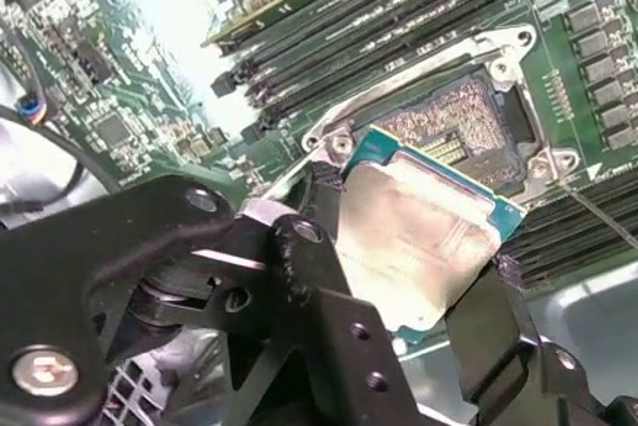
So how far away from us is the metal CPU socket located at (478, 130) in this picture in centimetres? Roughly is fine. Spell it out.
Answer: Twenty-four centimetres.
